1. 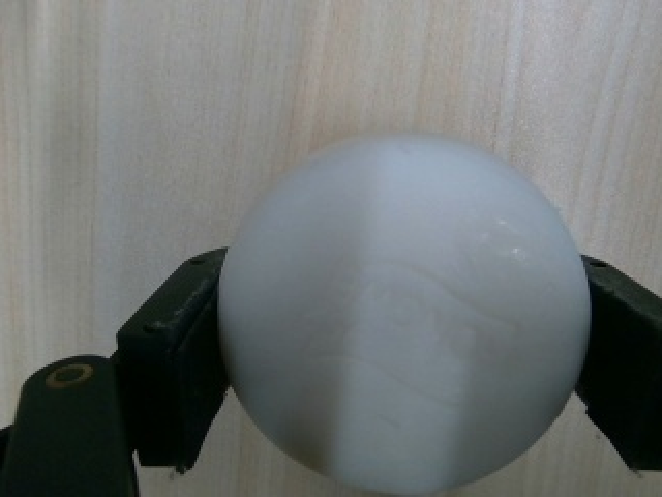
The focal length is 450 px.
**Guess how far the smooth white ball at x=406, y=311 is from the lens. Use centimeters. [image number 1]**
6.7

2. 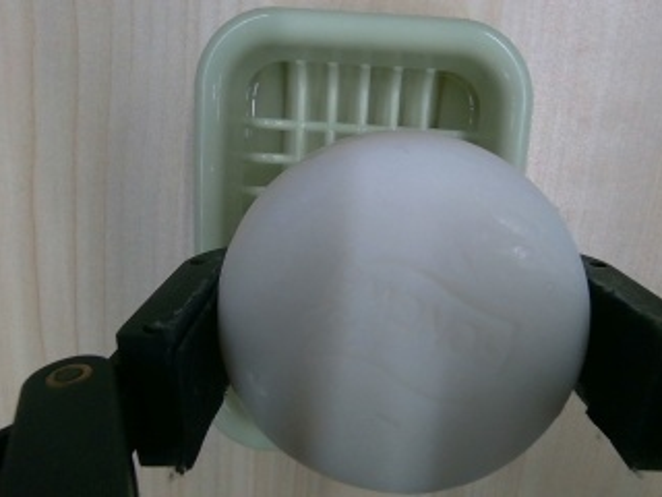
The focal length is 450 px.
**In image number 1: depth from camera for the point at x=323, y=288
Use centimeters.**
6.9

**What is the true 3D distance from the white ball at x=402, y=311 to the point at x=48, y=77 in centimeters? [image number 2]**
14.4

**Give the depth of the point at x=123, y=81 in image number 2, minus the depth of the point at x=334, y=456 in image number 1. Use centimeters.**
7.2

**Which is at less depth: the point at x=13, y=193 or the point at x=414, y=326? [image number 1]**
point at x=414, y=326

